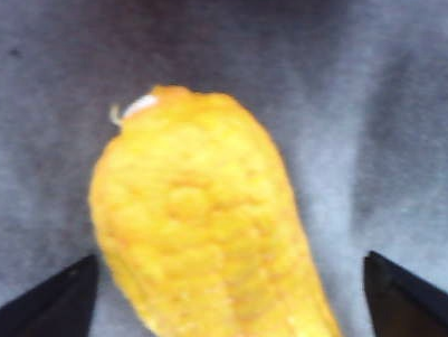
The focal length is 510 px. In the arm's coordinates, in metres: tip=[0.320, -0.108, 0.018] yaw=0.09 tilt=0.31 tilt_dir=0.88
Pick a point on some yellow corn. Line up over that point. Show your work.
Yellow corn: pixel (212, 280)
Spot straight below the gripper: (230, 270)
Error right in the picture ≈ -0.010 m
Error up in the picture ≈ 0.010 m
Picture right, in the arm's axes = (cos(yaw), sin(yaw)) = (cos(0.09), sin(0.09)) = (0.996, 0.090)
Picture up, in the arm's axes = (-sin(yaw), cos(yaw)) = (-0.090, 0.996)
Move = error right * picture right + error up * picture up = -0.010 * (0.996, 0.090) + 0.010 * (-0.090, 0.996) = (-0.011, 0.009) m
Target = tip + move = (0.320, -0.108) + (-0.011, 0.009) = (0.309, -0.099) m
Length of the move = sqrt((-0.011)^2 + 0.009^2) = 0.014 m
Lined up already (within 0.02 m)? 0.014 < 0.02, so yes
